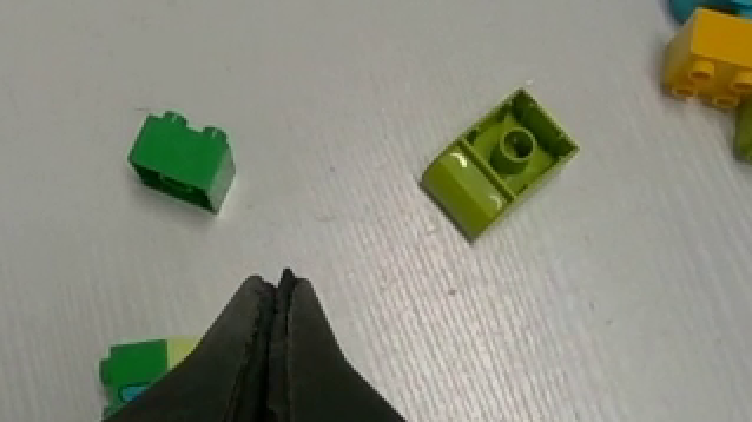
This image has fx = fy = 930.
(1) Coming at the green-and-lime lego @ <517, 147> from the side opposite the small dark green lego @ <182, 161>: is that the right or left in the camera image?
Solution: Right.
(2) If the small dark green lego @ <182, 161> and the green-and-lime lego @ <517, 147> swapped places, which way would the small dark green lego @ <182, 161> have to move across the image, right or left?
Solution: Right.
